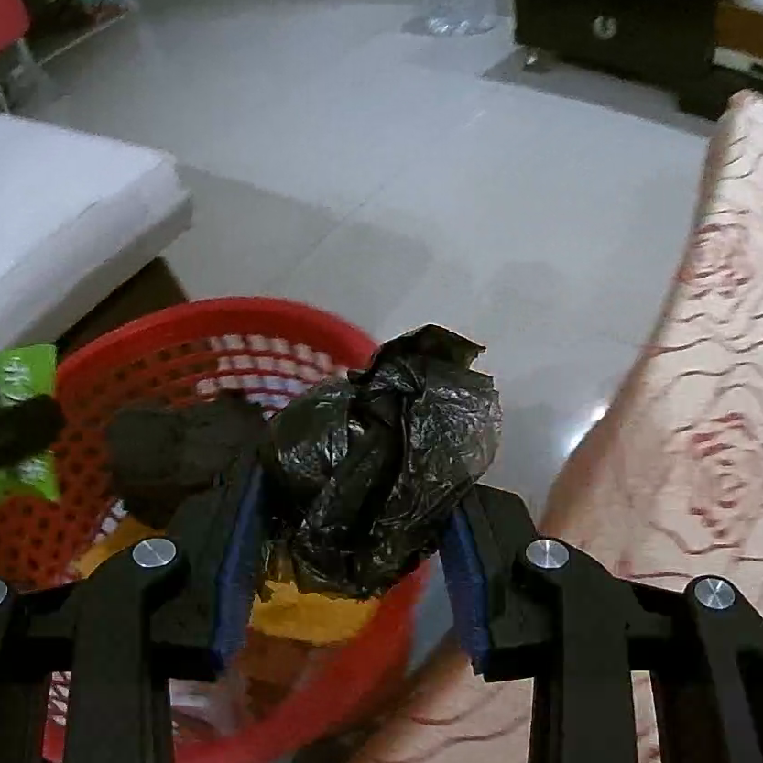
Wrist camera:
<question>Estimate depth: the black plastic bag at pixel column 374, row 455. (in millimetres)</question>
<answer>99 millimetres.</answer>
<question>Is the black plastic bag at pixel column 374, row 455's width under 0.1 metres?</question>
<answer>Yep.</answer>
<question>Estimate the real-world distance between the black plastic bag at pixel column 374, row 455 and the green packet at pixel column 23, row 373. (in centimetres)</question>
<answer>15.2 centimetres.</answer>
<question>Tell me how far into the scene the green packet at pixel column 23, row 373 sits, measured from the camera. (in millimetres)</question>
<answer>184 millimetres.</answer>
